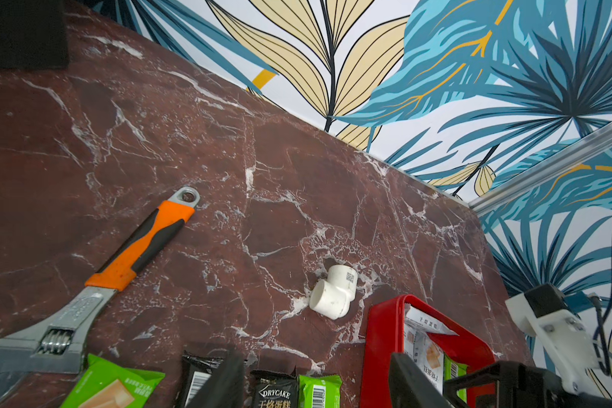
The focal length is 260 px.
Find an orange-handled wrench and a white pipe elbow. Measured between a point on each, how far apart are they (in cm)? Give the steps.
Orange-handled wrench: at (70, 309), depth ~ 18.6 cm
White pipe elbow: at (333, 292), depth ~ 28.9 cm
Offset across the image ~ 19.9 cm
Depth offset = 28.9 - 18.6 = 10.3 cm
Total distance = sqrt(offset across the image**2 + depth offset**2) = sqrt(19.9**2 + 10.3**2) = 22.4 cm
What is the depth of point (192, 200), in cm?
28.0
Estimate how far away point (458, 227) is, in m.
0.617
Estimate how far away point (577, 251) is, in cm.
56.5
